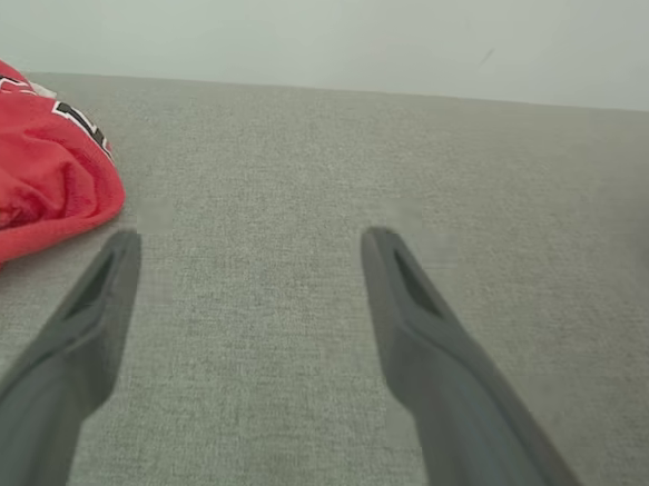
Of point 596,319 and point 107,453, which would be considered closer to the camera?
point 107,453

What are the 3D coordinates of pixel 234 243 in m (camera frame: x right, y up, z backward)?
(-0.045, 0.000, -0.265)

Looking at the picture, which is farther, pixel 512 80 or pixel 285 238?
pixel 512 80

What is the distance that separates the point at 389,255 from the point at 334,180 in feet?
0.73

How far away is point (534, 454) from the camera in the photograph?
6.9 cm

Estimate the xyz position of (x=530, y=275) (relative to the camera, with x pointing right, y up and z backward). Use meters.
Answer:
(0.098, -0.015, -0.277)

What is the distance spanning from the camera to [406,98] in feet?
1.54

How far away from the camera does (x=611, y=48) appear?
65.6 centimetres

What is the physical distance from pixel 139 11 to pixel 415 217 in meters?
0.44

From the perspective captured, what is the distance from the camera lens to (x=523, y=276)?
0.28 metres

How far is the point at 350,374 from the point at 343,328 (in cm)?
2.2

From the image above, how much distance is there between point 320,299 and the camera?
245 mm

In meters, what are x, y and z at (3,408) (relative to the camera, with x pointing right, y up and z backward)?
(-0.041, -0.022, -0.065)

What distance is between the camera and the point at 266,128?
373 millimetres

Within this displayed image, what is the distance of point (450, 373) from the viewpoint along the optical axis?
8.1 centimetres

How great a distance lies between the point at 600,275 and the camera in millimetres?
286

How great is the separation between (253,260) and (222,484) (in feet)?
0.35

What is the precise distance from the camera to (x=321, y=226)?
28.4cm

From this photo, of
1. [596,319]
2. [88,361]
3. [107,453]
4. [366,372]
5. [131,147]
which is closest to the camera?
[88,361]

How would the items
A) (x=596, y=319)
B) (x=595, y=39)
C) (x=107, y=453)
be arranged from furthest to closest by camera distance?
1. (x=595, y=39)
2. (x=596, y=319)
3. (x=107, y=453)

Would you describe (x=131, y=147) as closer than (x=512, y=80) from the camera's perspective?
Yes

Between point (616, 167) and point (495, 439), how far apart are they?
0.37 metres
